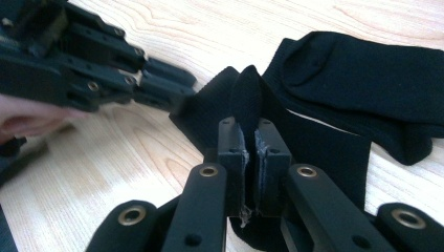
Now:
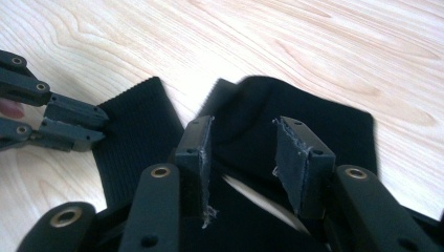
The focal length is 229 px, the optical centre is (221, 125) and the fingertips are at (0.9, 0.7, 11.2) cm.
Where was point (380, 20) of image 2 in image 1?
out of view
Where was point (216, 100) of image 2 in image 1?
[283, 54]
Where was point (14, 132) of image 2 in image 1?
[123, 81]
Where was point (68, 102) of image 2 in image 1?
[160, 64]
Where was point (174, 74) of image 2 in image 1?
[240, 40]
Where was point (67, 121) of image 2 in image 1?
[163, 77]
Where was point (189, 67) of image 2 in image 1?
[252, 35]
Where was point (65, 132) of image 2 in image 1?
[163, 85]
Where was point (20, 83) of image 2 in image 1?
[122, 47]
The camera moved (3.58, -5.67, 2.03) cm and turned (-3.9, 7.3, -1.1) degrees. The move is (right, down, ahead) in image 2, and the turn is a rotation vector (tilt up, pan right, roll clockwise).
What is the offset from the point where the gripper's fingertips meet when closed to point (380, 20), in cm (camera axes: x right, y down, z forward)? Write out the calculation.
Match in image 1: out of view, so can't triangulate
Depth by eye ≈ 22.0 cm
Right of the camera ≈ 15.5 cm
Down from the camera ≈ -10.2 cm
From the fingertips = (right, down, depth) - fingertips = (15.5, -10.2, 22.0) - (0.9, 0.7, 11.2) = (14.6, -10.9, 10.8) cm
Between the fingers? no
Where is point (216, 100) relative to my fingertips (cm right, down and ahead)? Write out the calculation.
Match in image 1: (283, 54)
Lens distortion: small
Without the rotation = (283, 54) rotated by (3.9, -7.3, 1.1) degrees = (255, 40)
Parallax in y = 40 - 100 = -60 px
Pixels from centre = 40 - 125 = -85 px
Depth = (focal length · move down - pixels from centre · move ahead) / parallax = (229 · (-5.67) - (-85) · 2.03) / (-60) = (-1298.43 - (-172.55)) / (-60) = -1125.88 / (-60) = 18.8 cm
Right of the camera = (x - centre x) · depth / focal length = (216 - 221) · 18.8 / 229 = -0.4 cm
Down from the camera = (y - centre y) · depth / focal length = (100 - 125) · 18.8 / 229 = -2.1 cm
From the fingertips = (right, down, depth) - fingertips = (-0.4, -2.1, 18.8) - (0.9, 0.7, 11.2) = (-1.3, -2.8, 7.6) cm
Between the fingers? no
